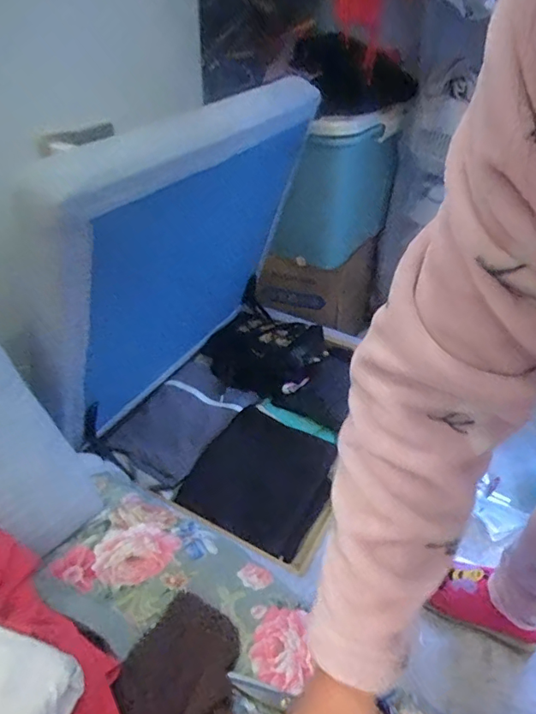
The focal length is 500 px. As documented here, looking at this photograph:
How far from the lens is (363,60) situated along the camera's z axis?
3.461 ft

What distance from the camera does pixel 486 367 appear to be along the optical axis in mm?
309

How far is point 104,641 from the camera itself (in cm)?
51.8

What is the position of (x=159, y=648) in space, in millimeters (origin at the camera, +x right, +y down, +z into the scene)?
(-116, 313, 535)

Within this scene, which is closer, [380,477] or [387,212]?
[380,477]

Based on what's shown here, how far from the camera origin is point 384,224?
1490 millimetres

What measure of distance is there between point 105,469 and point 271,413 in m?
0.43

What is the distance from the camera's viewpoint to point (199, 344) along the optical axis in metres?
1.23

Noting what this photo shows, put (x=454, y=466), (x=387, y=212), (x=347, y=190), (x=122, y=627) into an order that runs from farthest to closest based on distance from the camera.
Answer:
(x=387, y=212), (x=347, y=190), (x=122, y=627), (x=454, y=466)

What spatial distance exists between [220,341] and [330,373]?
0.29 metres

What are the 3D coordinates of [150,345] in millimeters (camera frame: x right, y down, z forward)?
(-252, -25, 1069)

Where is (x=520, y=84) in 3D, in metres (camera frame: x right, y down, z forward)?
(0.107, -0.115, 0.211)

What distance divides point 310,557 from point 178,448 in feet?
1.12

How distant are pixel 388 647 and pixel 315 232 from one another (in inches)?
44.64

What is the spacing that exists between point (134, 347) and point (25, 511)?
49.7 centimetres

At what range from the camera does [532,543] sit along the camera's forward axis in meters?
0.76

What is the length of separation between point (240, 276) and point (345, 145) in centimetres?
39.8

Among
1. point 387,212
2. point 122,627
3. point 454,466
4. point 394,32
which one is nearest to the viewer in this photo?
point 454,466

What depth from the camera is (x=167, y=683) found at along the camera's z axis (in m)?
0.50

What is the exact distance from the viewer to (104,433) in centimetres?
100.9

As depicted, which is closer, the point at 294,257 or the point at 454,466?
the point at 454,466

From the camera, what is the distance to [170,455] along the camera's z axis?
3.284ft

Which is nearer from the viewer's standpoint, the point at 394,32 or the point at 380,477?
the point at 380,477
